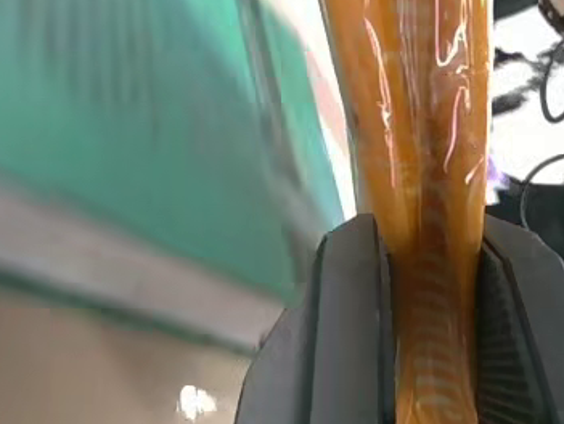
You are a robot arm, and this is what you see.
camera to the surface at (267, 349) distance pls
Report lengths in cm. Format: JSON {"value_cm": 7.2}
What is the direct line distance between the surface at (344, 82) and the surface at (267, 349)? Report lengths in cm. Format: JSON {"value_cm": 3.5}
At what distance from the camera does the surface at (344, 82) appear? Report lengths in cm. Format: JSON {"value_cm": 8.2}
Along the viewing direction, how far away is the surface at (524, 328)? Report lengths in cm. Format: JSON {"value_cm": 6.5}
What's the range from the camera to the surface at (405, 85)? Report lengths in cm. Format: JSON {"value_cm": 7.8}
